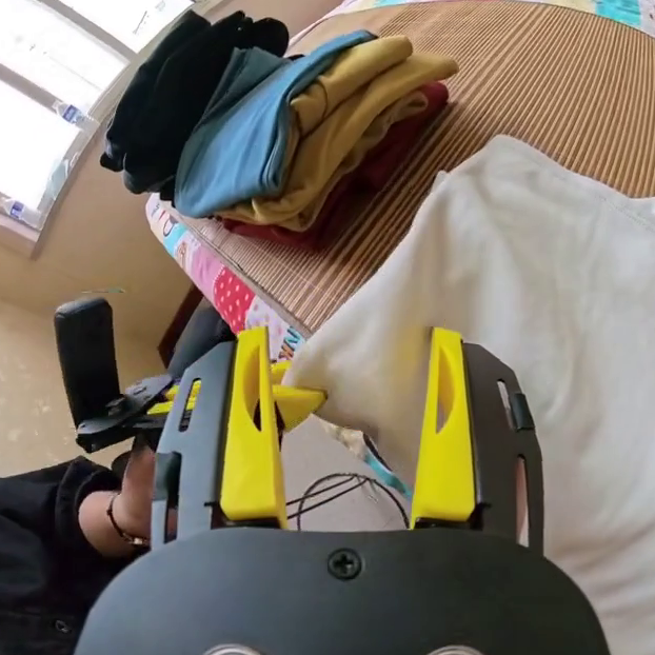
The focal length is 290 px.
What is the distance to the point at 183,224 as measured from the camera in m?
0.581

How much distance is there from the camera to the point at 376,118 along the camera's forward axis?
0.843ft

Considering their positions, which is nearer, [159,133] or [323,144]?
[323,144]

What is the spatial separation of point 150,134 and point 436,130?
43.9cm

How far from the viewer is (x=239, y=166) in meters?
0.261

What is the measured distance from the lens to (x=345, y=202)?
349 mm

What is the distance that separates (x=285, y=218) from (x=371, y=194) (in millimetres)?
130

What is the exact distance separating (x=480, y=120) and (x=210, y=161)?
35.1 cm

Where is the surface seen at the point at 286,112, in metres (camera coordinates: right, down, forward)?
(-0.039, -0.195, 0.227)

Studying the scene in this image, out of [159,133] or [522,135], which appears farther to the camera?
[159,133]

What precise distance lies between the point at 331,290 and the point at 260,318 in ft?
0.334

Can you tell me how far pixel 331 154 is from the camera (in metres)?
0.252

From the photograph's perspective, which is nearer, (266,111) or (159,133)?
(266,111)

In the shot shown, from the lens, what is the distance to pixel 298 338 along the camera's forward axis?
0.328 m

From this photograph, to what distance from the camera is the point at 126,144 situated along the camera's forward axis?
14.46 inches

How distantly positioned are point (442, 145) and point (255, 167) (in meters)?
0.235

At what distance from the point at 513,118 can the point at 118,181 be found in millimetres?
1519

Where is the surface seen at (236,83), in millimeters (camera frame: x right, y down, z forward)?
(-146, -375, 356)

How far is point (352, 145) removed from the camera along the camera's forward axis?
0.254 meters

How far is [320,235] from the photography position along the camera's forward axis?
350 mm

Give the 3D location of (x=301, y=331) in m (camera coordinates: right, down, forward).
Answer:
(-0.029, 0.004, 0.332)
